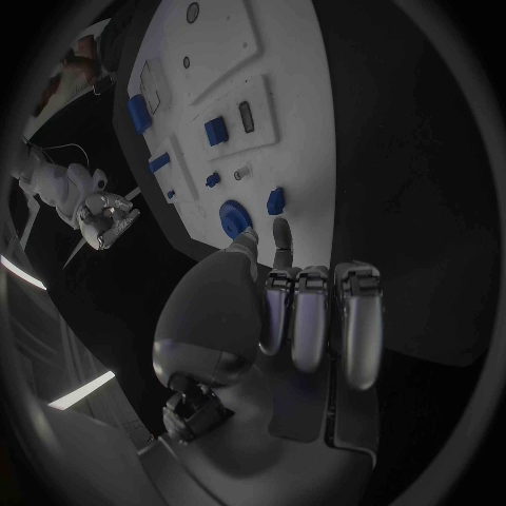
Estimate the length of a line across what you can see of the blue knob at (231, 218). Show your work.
True size ≈ 4.4 cm
Edge pixels: (221, 226), (245, 209)
Apparent size = √((245 - 221)² + (226 - 209)²) = 29 px
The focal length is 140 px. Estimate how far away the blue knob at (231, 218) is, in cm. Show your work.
Depth = focal length · true size / apparent size = 140 · 4.4 / 29 = 21.2 cm
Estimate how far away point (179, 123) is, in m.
0.163
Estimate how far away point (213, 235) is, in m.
0.297
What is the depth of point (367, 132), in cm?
7.3
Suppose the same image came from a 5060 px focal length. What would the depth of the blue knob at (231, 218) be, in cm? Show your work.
Depth = focal length · true size / apparent size = 5060 · 4.4 / 29 = 767.7 cm
